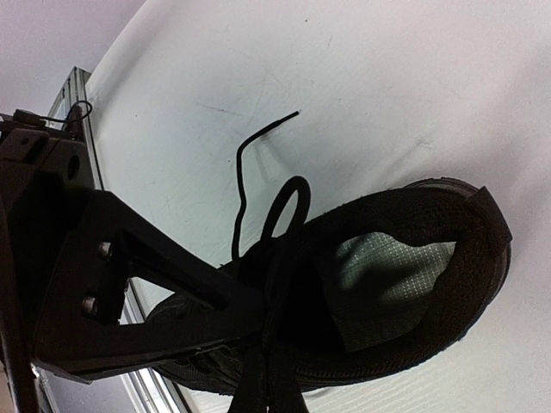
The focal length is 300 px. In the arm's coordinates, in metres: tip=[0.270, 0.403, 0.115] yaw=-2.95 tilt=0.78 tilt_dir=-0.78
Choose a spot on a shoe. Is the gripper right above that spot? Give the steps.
Shoe: pixel (372, 286)
Spot straight below the gripper: (275, 355)
Error right in the picture ≈ 0.023 m
Error up in the picture ≈ 0.020 m
Picture right, in the arm's axes = (cos(yaw), sin(yaw)) = (cos(-2.95), sin(-2.95)) = (-0.982, -0.190)
Picture up, in the arm's axes = (-sin(yaw), cos(yaw)) = (0.190, -0.982)
Move = error right · picture right + error up · picture up = 0.023 · (-0.982, -0.190) + 0.020 · (0.190, -0.982) = (-0.019, -0.024) m
New position = tip + move = (0.270, 0.403) + (-0.019, -0.024) = (0.251, 0.379) m
Length of the move = √((-0.019)² + (-0.024)²) = 0.031 m
Lined up (within 0.02 m)? 0.031 ≥ 0.02, so no
